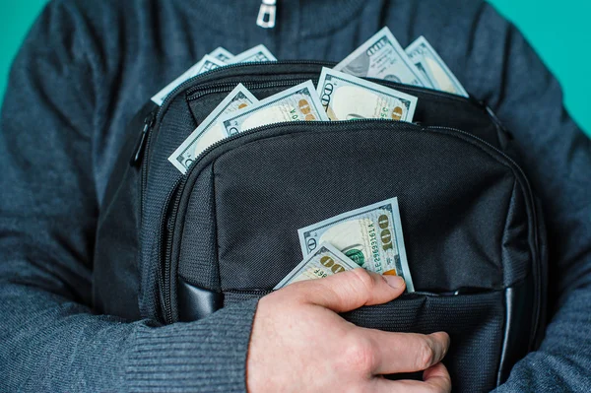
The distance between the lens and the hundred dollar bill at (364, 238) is 70.6 centimetres.
